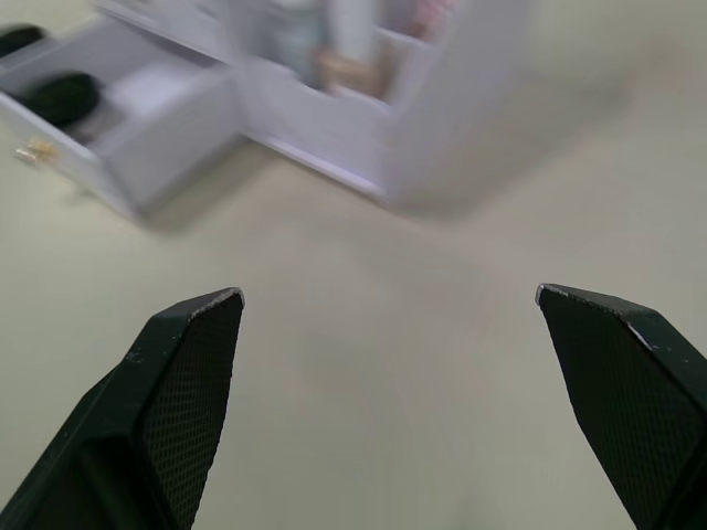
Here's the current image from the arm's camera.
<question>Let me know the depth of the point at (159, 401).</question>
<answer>about 0.060 m</answer>
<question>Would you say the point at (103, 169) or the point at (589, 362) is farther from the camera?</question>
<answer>the point at (103, 169)</answer>
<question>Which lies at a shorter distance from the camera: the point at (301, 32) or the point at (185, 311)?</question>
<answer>the point at (185, 311)</answer>
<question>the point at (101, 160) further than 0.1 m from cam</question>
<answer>yes</answer>
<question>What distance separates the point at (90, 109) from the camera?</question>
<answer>about 0.305 m</answer>
